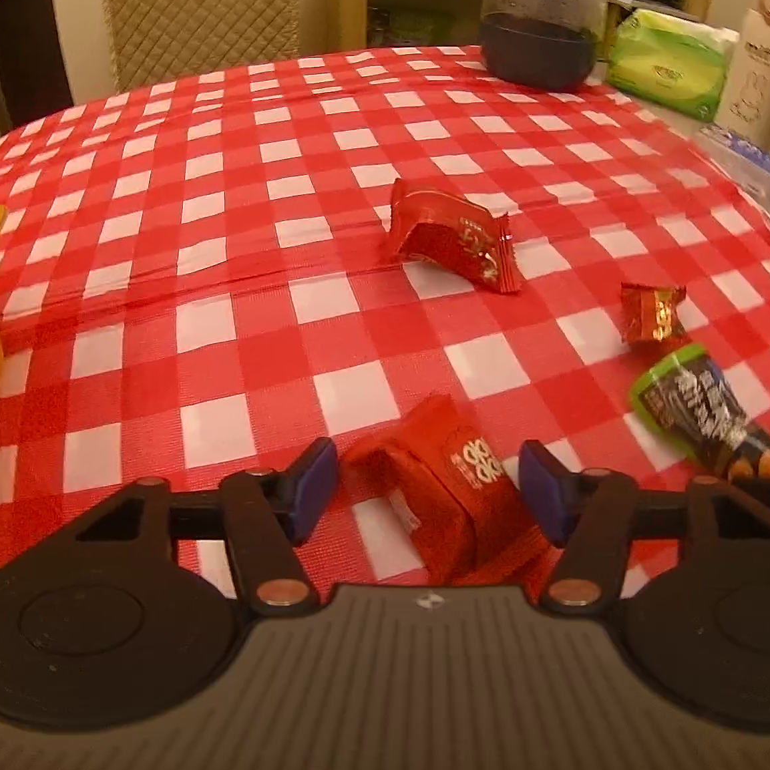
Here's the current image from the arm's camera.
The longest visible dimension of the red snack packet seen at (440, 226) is 6.2 cm.
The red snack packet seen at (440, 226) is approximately 3.3 cm in width.
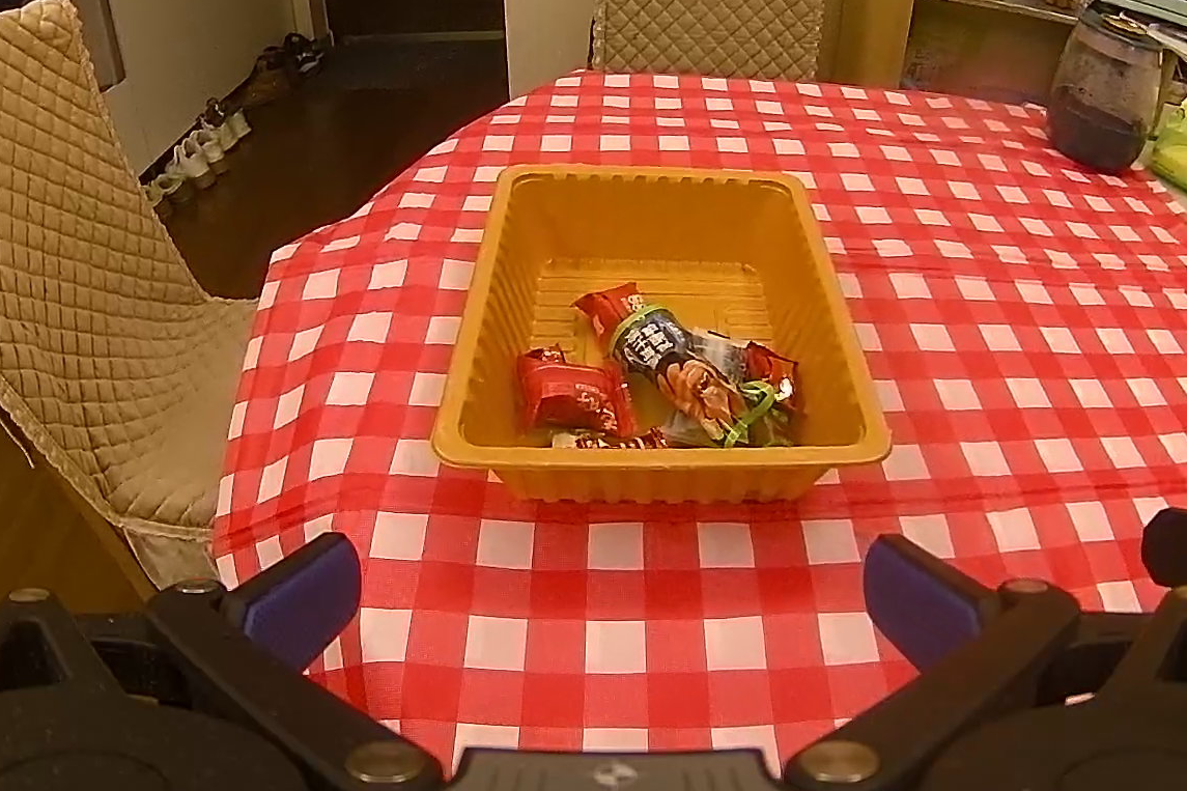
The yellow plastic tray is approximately 21.1 cm in width.
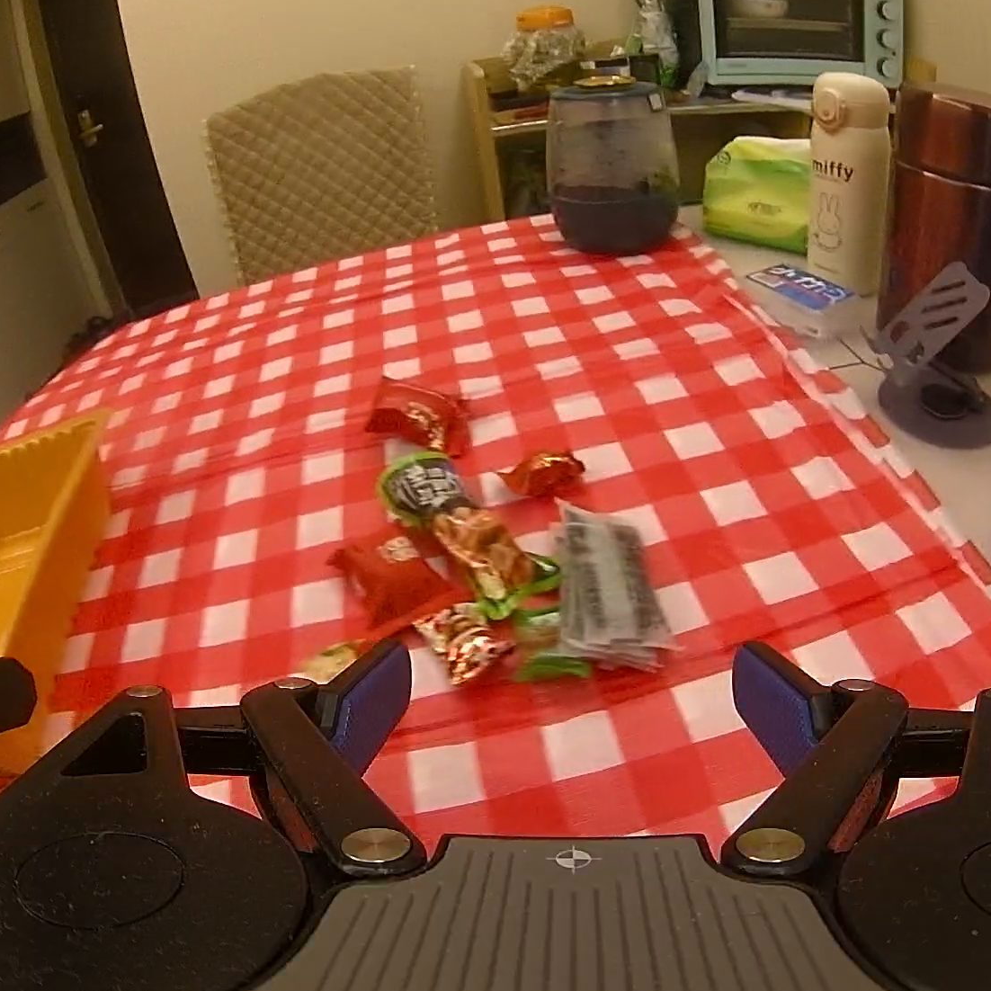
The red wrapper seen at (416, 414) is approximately 3.4 cm in width.
